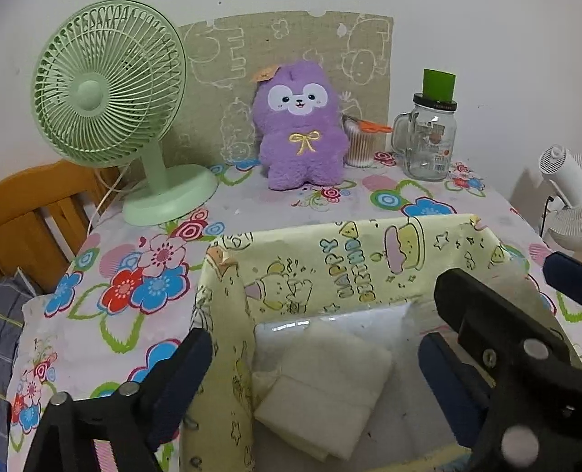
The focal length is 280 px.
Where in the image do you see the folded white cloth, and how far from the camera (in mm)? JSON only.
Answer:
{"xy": [329, 396], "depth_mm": 149}

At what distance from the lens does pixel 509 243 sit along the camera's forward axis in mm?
287

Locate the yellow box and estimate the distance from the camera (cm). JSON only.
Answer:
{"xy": [356, 251], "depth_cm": 18.4}

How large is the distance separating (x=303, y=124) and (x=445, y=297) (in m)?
0.351

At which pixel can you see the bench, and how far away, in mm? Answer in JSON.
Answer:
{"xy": [266, 219], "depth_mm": 361}

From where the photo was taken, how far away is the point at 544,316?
4.07 inches

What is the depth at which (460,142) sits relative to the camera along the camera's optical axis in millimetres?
525

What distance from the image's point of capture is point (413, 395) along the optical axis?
0.531 feet

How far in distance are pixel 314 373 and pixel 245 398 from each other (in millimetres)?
47

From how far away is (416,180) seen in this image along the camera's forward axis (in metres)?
0.427

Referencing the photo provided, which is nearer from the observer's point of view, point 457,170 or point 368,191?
point 368,191

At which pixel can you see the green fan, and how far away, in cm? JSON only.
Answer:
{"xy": [107, 93], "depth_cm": 22.2}

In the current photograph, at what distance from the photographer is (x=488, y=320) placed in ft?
0.197

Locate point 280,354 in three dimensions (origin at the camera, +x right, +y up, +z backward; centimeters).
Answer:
(-0.9, -9.0, -19.9)

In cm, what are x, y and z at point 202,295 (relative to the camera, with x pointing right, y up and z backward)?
(-4.6, -3.0, -13.7)

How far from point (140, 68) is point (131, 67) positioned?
11 millimetres

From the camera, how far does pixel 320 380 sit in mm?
157

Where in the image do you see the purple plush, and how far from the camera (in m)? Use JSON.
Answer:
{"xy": [297, 124], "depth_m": 0.380}

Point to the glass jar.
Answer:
(431, 138)

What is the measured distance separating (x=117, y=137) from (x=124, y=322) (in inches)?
8.12

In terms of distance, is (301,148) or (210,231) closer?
(210,231)

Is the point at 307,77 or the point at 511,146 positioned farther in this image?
the point at 511,146

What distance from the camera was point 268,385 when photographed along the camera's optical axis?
0.522 ft
